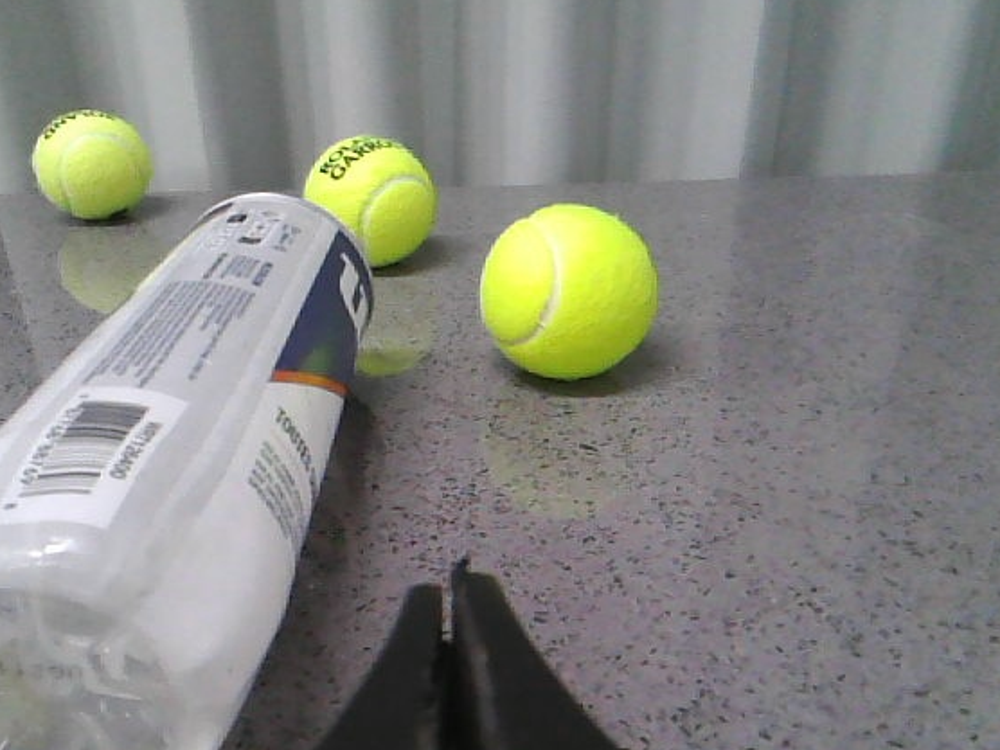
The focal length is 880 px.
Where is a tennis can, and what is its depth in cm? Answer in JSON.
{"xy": [166, 515], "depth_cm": 16.6}
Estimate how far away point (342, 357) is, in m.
0.257
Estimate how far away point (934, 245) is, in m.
0.471
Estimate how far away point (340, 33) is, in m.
0.600
